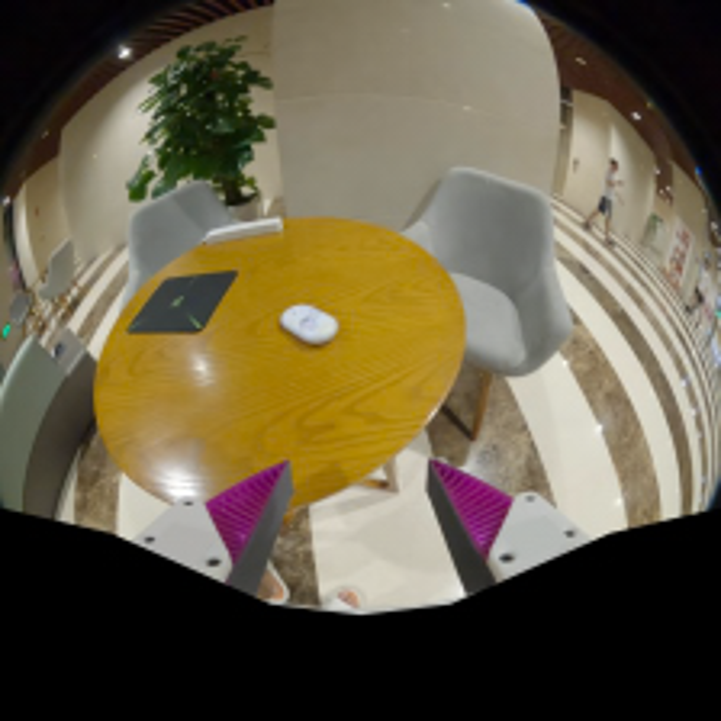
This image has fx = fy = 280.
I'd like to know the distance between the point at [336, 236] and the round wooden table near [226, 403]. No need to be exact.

~51 cm

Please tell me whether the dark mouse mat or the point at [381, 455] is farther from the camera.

The farther one is the dark mouse mat.

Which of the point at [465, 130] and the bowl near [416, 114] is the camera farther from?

I don't see the bowl anywhere in the frame.

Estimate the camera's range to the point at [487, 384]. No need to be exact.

Approximately 100 cm.

